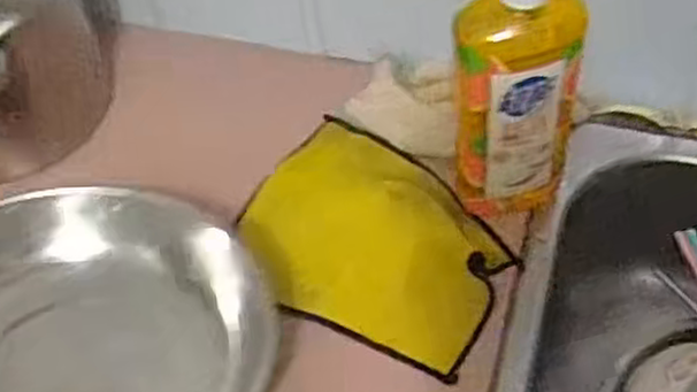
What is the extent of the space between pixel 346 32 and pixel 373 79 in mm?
43

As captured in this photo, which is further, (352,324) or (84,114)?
(84,114)

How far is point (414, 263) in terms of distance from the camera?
0.583 meters

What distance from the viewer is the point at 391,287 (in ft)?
1.891

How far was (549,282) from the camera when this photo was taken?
58.0 centimetres

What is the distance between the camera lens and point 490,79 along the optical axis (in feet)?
1.664

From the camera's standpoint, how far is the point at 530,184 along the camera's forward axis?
586mm

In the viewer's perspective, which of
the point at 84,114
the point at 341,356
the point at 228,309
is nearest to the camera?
the point at 228,309

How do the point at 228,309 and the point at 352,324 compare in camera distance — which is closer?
the point at 228,309

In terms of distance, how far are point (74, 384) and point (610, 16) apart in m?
0.424

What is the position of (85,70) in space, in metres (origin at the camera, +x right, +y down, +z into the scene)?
(-0.195, -0.093, 0.683)

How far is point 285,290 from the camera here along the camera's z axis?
586 millimetres

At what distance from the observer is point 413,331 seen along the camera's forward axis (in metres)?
0.557

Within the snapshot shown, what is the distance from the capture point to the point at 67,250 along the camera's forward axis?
1.583 feet

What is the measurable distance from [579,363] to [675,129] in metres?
0.201

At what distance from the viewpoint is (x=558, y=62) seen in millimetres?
507

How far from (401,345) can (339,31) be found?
273 millimetres

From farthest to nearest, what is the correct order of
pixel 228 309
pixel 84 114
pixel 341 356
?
pixel 84 114, pixel 341 356, pixel 228 309

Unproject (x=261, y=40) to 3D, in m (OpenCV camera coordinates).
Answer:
(-0.069, -0.127, 0.735)

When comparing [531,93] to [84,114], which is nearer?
[531,93]

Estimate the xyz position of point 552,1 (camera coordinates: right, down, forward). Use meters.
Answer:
(0.116, -0.109, 0.481)

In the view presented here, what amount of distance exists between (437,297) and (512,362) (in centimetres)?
6.7

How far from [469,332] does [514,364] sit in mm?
37
